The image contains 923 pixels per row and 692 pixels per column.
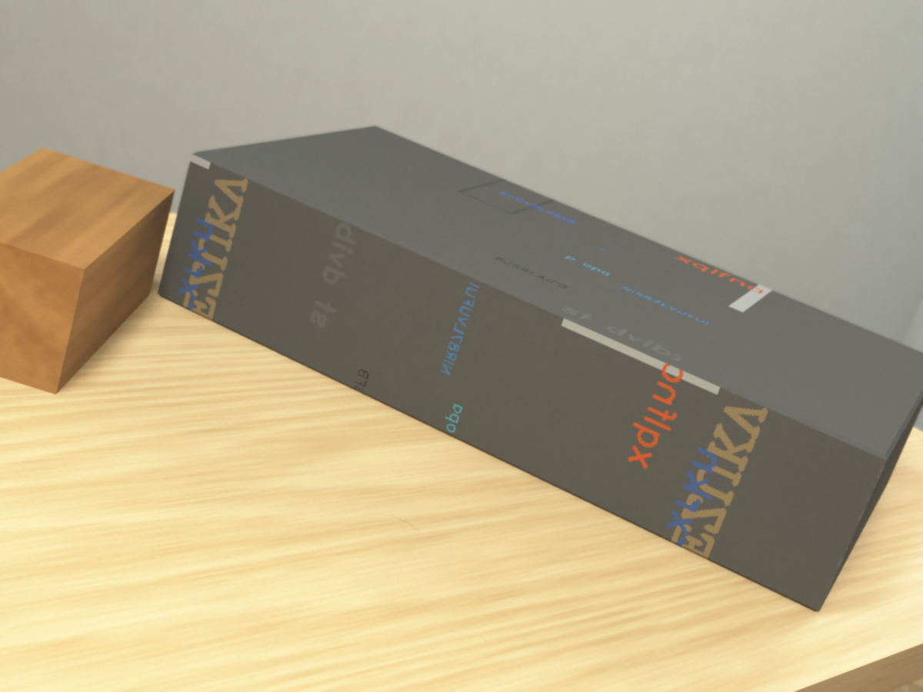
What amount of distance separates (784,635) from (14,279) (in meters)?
0.158

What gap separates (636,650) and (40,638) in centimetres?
10.3

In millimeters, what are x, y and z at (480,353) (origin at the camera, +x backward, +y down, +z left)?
(-311, 2, -4)

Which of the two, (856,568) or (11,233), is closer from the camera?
(11,233)

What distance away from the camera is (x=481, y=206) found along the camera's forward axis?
36.1 cm

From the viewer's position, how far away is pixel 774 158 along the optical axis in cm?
434.8

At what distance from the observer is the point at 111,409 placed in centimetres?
28.2

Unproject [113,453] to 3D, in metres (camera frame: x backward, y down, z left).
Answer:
(-0.266, 0.019, 0.063)

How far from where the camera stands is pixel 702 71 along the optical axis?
13.516 ft

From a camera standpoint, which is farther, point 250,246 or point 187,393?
point 250,246

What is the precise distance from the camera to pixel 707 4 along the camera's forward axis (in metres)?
4.030

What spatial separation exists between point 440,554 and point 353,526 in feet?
0.054

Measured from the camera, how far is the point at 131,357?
30.7cm

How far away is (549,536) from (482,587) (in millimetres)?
30

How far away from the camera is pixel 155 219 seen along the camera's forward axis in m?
0.322

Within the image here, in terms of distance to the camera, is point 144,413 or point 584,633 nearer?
point 584,633

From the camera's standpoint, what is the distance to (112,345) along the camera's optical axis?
30.9 centimetres

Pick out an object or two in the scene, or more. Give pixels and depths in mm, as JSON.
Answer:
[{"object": "box", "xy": [555, 344], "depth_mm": 303}]
